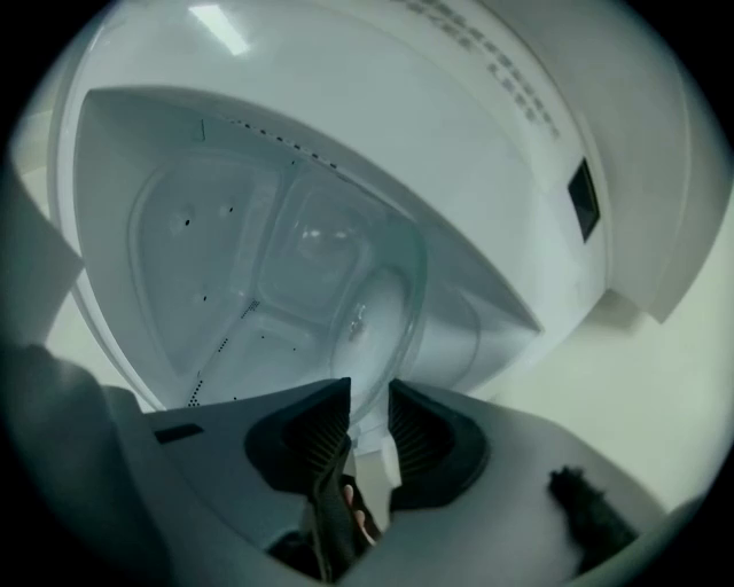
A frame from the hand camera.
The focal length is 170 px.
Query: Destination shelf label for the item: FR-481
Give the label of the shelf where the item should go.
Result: FR-481
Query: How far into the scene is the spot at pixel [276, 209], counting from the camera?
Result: 0.222 meters
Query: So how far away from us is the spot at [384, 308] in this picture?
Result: 0.182 meters
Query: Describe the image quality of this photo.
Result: The photo is a soft, slightly blurry fisheye view with a cool tint and dark corners.
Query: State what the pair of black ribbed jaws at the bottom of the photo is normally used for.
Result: Gripping and picking up objects
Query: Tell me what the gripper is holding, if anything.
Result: The gripper's jaws are apart and don't appear to be holding anything.
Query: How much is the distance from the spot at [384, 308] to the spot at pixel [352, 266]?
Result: 0.142 meters
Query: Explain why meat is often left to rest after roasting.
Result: Resting lets the juices settle back through the meat, so less runs out when it is cut.
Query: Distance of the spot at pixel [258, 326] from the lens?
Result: 0.304 meters
